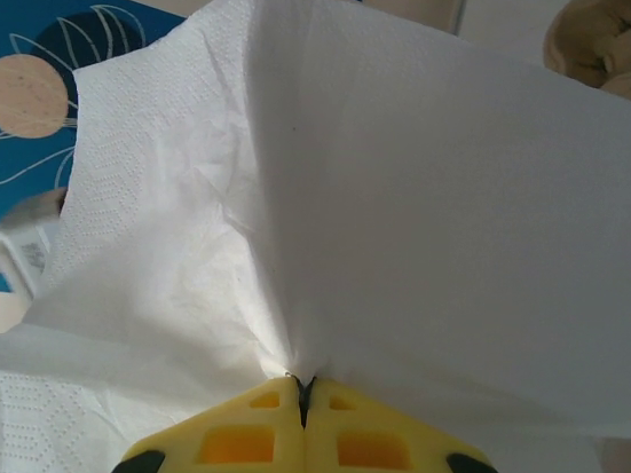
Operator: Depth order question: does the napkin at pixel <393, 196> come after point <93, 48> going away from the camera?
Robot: No
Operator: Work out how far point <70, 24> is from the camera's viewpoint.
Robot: Estimated at 55 centimetres.
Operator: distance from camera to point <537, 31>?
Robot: Somewhere near 55 centimetres.
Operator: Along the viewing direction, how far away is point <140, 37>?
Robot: That's 59 centimetres.
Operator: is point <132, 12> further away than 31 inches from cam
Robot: No
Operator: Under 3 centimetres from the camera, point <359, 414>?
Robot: No
